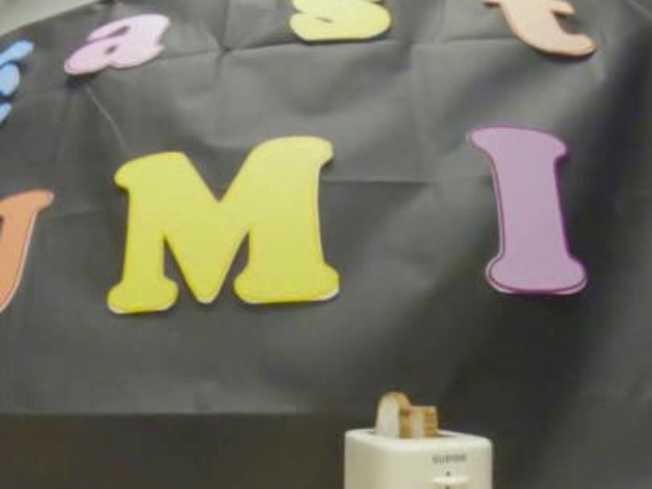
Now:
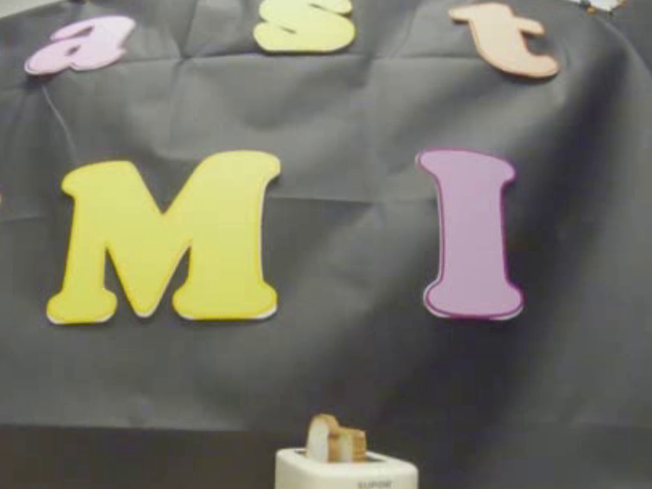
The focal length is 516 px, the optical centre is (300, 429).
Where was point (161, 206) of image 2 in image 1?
[216, 195]
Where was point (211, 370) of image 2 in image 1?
[276, 353]
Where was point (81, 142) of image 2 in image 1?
[130, 136]
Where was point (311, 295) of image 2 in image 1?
[373, 275]
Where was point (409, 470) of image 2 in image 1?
[483, 444]
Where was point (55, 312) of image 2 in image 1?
[116, 303]
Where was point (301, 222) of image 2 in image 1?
[358, 204]
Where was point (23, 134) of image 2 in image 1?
[70, 132]
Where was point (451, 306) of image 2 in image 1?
[514, 282]
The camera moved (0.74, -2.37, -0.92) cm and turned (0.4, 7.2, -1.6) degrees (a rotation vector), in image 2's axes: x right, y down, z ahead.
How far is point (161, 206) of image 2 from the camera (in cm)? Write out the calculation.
In image 1: (216, 195)
Lens distortion: too large to triangulate
Estimated depth ≈ 72.9 cm
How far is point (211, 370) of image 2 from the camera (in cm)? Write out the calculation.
In image 1: (276, 353)
Lens distortion: too large to triangulate
Estimated depth ≈ 72.8 cm
